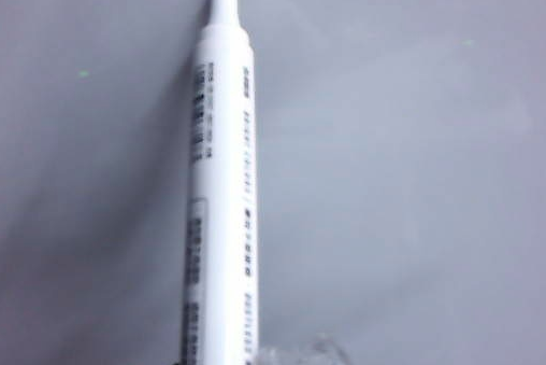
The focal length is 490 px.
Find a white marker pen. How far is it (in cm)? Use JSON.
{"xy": [219, 296], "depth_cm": 9.4}
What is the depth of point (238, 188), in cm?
10.4
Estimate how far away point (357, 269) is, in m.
0.185
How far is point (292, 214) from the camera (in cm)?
17.3
